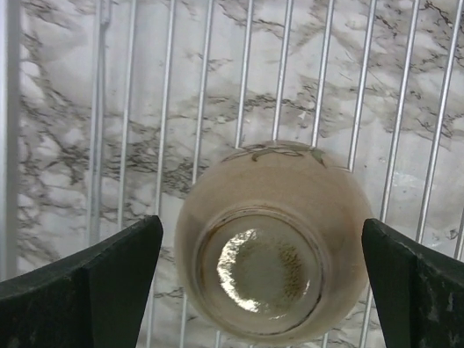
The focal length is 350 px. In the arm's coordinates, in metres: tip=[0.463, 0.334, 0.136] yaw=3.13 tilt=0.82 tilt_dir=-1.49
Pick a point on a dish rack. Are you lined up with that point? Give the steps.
Dish rack: at (11, 0)
Where the gripper would land if it went straight down: (259, 227)
Gap right in the picture ≈ -0.121 m
Gap up in the picture ≈ 0.109 m
Picture right, in the arm's axes = (cos(yaw), sin(yaw)) = (cos(3.13), sin(3.13)) = (-1.000, 0.012)
Picture up, in the arm's axes = (-sin(yaw), cos(yaw)) = (-0.012, -1.000)
Move = gap right * picture right + gap up * picture up = -0.121 * (-1.000, 0.012) + 0.109 * (-0.012, -1.000) = (0.120, -0.110) m
Target = tip + move = (0.463, 0.334) + (0.120, -0.110) = (0.583, 0.224) m
Length of the move = sqrt(0.120^2 + (-0.110)^2) = 0.163 m
Lined up (within 0.02 m)? 0.163 >= 0.02, so no
